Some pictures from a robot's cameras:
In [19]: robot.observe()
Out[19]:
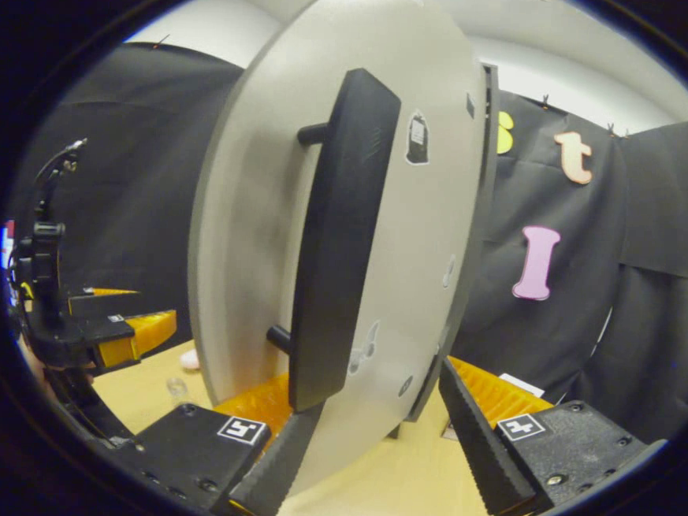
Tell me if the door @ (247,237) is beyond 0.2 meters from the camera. no
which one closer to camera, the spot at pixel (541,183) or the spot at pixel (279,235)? the spot at pixel (279,235)
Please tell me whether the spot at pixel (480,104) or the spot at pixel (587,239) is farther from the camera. the spot at pixel (587,239)
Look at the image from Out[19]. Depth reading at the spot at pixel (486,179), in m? 0.290 meters
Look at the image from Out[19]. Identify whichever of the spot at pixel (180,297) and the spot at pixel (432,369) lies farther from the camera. the spot at pixel (180,297)
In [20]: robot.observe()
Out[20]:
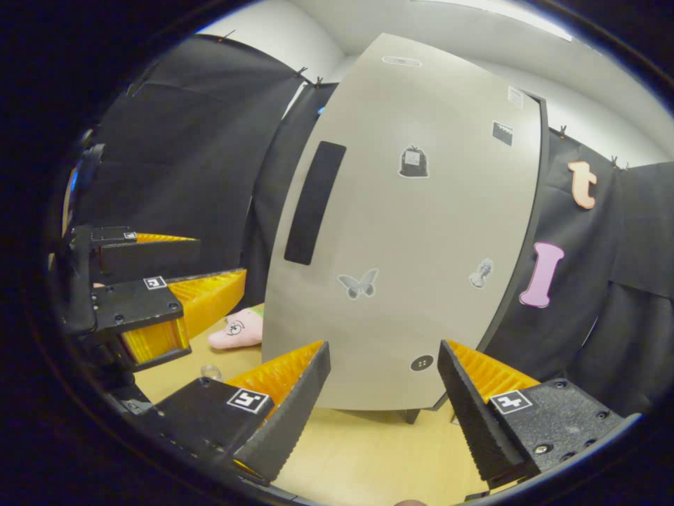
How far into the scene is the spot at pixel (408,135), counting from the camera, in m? 0.208 meters
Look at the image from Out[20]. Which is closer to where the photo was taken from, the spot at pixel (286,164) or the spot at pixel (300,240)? the spot at pixel (300,240)
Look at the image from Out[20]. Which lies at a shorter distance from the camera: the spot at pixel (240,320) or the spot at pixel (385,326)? the spot at pixel (385,326)
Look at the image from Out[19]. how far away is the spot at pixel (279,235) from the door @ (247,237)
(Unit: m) 0.016 meters
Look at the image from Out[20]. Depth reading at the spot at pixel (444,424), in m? 0.365 meters
